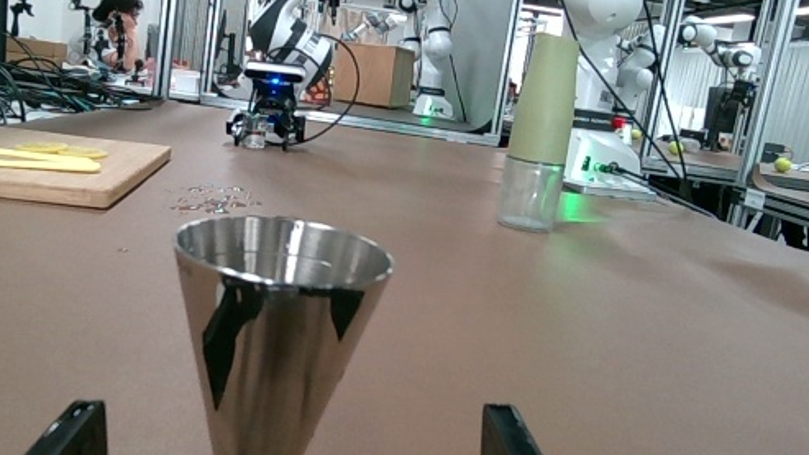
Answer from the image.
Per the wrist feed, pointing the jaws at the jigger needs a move up.
